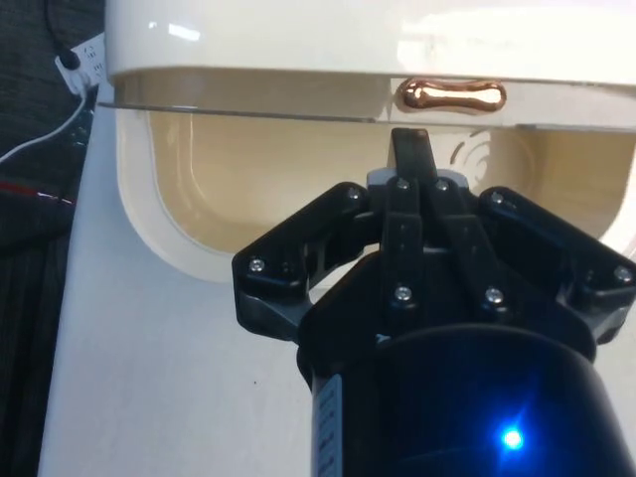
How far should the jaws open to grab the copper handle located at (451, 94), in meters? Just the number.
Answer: 0.012
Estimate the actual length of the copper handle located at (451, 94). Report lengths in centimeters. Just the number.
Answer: 4.6
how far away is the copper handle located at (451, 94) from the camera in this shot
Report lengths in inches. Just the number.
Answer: 10.0
